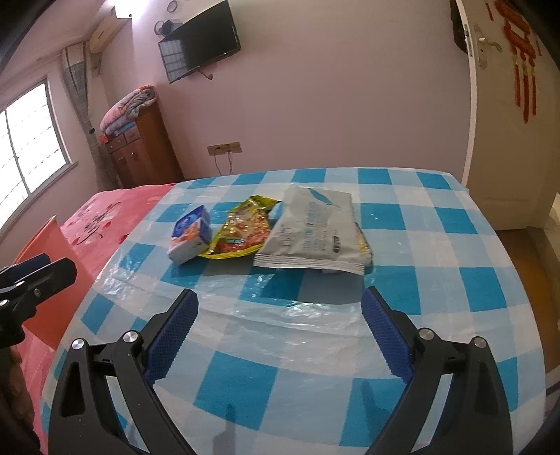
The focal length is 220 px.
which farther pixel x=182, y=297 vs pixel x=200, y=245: Pixel x=200, y=245.
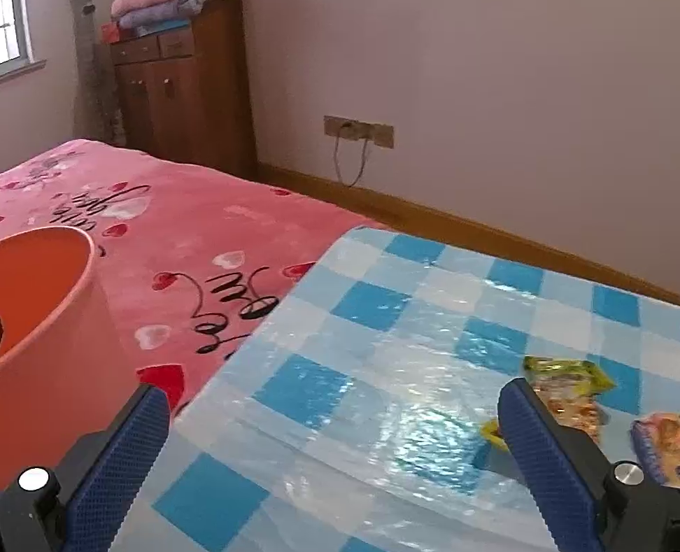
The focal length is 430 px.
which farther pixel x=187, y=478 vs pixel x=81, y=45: Pixel x=81, y=45.
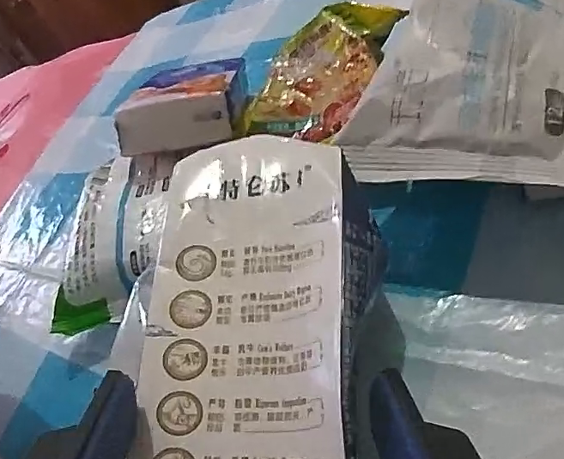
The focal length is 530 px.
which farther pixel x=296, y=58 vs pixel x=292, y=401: Pixel x=296, y=58.
